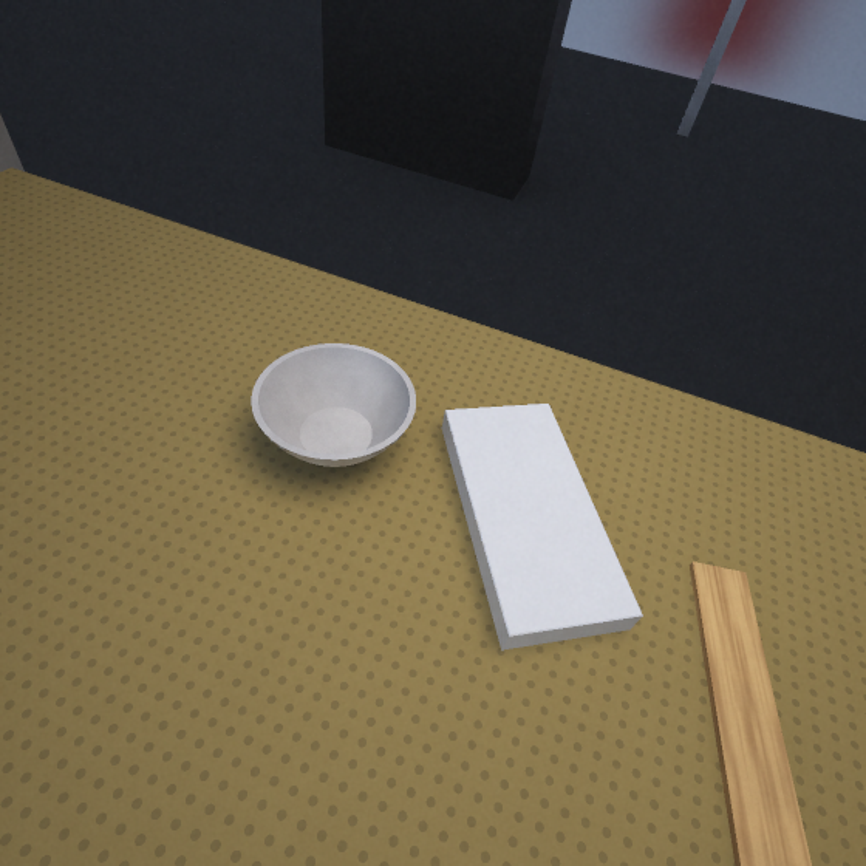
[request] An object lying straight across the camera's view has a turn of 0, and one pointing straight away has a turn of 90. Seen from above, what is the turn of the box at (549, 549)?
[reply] 79 degrees
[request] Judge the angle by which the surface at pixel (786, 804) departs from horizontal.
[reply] 0 degrees
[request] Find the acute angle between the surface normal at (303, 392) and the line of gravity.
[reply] 54 degrees
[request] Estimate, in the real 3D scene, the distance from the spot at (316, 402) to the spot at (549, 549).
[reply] 194mm
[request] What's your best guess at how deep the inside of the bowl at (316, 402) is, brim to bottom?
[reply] 37mm
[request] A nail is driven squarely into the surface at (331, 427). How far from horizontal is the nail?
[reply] 90 degrees
